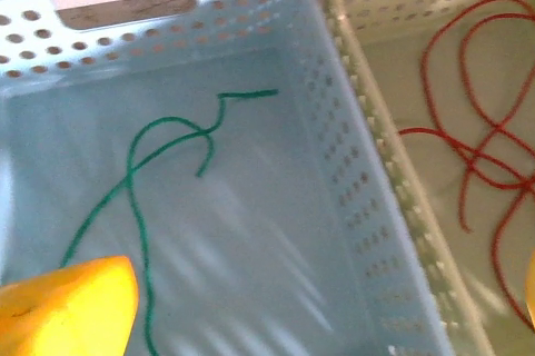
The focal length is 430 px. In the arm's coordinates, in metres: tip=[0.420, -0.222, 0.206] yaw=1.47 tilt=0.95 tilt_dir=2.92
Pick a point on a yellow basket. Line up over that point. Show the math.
Yellow basket: at (388, 1)
Spot straight below the gripper: (280, 319)
Error right in the picture ~ 0.068 m
Error up in the picture ~ 0.206 m
Picture right, in the arm's axes = (cos(yaw), sin(yaw)) = (cos(1.47), sin(1.47)) = (0.101, 0.995)
Picture up, in the arm's axes = (-sin(yaw), cos(yaw)) = (-0.995, 0.101)
Move = error right * picture right + error up * picture up = 0.068 * (0.101, 0.995) + 0.206 * (-0.995, 0.101) = (-0.198, 0.088) m
New position = tip + move = (0.420, -0.222) + (-0.198, 0.088) = (0.222, -0.134) m
Distance to move = sqrt((-0.198)**2 + 0.088**2) = 0.217 m
Lined up already (within 0.02 m)? 0.217 >= 0.02, so no
